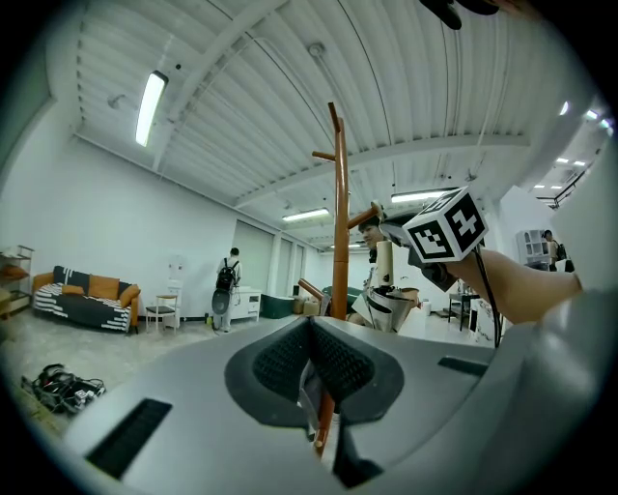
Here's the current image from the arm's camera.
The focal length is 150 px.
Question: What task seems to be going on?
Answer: Probably handling a wooden coat rack.

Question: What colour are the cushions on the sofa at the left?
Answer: The cushions are orange.

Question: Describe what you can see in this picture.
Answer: A fisheye view over your gripper shows a wooden coat rack in a large white room, with a sofa on the left, a person wearing a backpack further back, and someone's arm beside a cube with black-and-white markers on the right.

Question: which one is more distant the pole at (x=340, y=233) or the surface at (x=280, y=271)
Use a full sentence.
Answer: Of the pair the pole at (x=340, y=233) and the surface at (x=280, y=271), the one farther out is the surface at (x=280, y=271).

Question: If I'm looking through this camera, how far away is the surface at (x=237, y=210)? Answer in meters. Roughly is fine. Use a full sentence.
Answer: From the lens, the surface at (x=237, y=210) is about 4.2 metres away.

